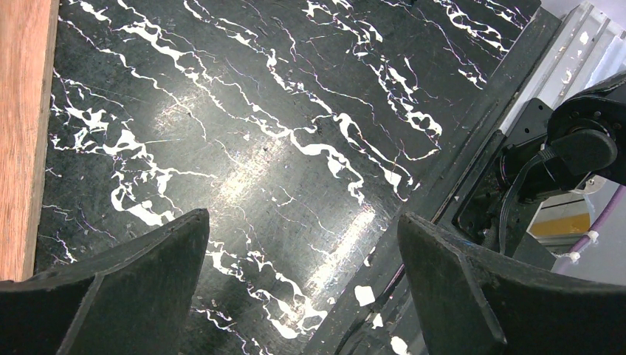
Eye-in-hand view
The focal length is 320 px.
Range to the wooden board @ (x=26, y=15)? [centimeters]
The range from the camera to the wooden board @ (x=26, y=15) is 28.6 centimetres.

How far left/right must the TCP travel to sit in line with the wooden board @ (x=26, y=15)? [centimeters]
In the left-right direction, the wooden board @ (x=26, y=15) is displaced from the claw by 25.2 centimetres left.

